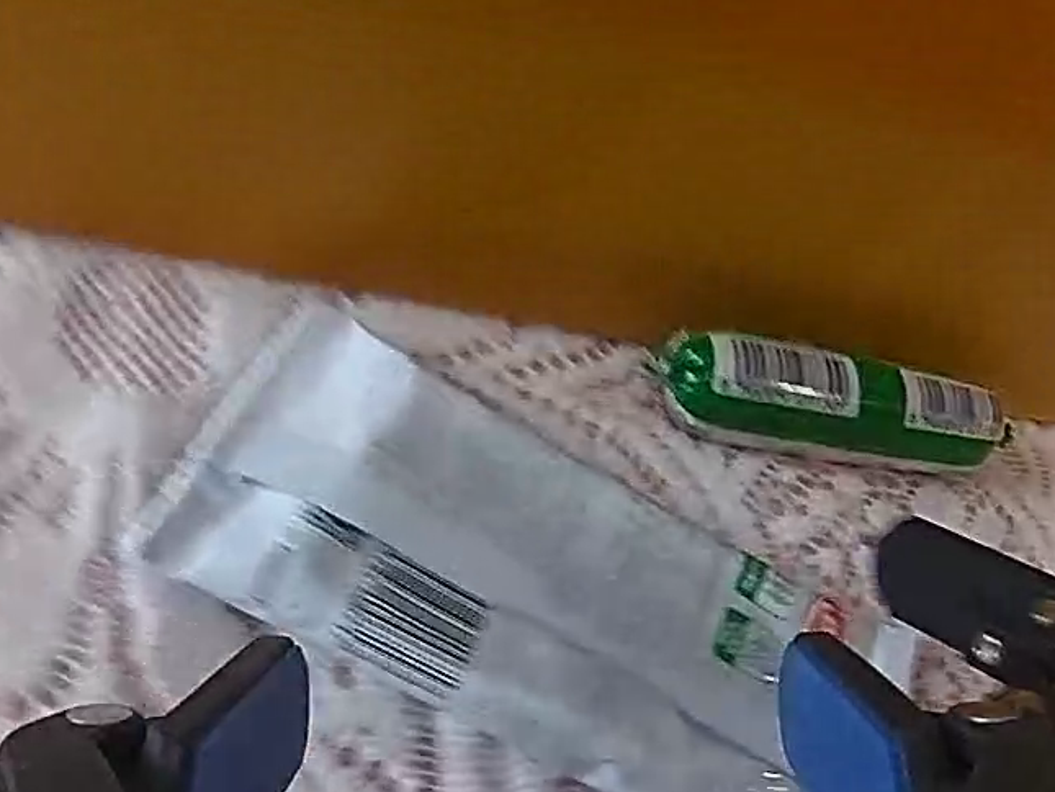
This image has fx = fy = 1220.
If we cropped this photo down to only its left half, would the green snack roll still be in it?
A: no
B: yes
Answer: A
If the camera wanted to lean toward the green snack roll, which way would it lean, right or left?
A: right
B: left
Answer: A
